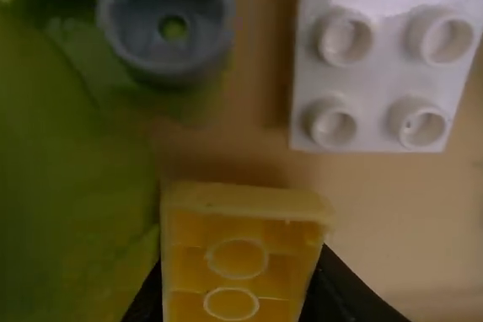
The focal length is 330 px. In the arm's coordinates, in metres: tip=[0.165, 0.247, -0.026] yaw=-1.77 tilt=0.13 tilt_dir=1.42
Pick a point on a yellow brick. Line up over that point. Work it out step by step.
Yellow brick: pixel (237, 259)
Spot straight below the gripper: (231, 247)
Offset right in the picture ~ 0.003 m
Offset up in the picture ~ 0.019 m, ignoring height (the point only appears below the landing spot because of the viewpoint)
Picture right, in the arm's axes = (cos(yaw), sin(yaw)) = (cos(-1.77), sin(-1.77)) = (-0.198, -0.980)
Picture up, in the arm's axes = (-sin(yaw), cos(yaw)) = (0.980, -0.198)
Move = offset right * picture right + offset up * picture up = 0.003 * (-0.198, -0.980) + 0.019 * (0.980, -0.198) = (0.018, -0.007) m
Target = tip + move = (0.165, 0.247) + (0.018, -0.007) = (0.183, 0.240) m
Length of the move = sqrt(0.018**2 + (-0.007)**2) = 0.019 m
Lined up before moving (within 0.02 m)? 0.019 < 0.02, so yes
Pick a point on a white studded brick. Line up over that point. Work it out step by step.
White studded brick: pixel (383, 49)
Spot straight below the gripper: (231, 247)
Offset right in the picture ~ 0.028 m
Offset up in the picture ~ 0.060 m
Picture right, in the arm's axes = (cos(yaw), sin(yaw)) = (cos(-1.77), sin(-1.77)) = (-0.198, -0.980)
Picture up, in the arm's axes = (-sin(yaw), cos(yaw)) = (0.980, -0.198)
Move = offset right * picture right + offset up * picture up = 0.028 * (-0.198, -0.980) + 0.060 * (0.980, -0.198) = (0.053, -0.039) m
Target = tip + move = (0.165, 0.247) + (0.053, -0.039) = (0.218, 0.208) m
Length of the move = sqrt(0.053**2 + (-0.039)**2) = 0.066 m
Lined up before moving (within 0.02 m)? 0.066 >= 0.02, so no
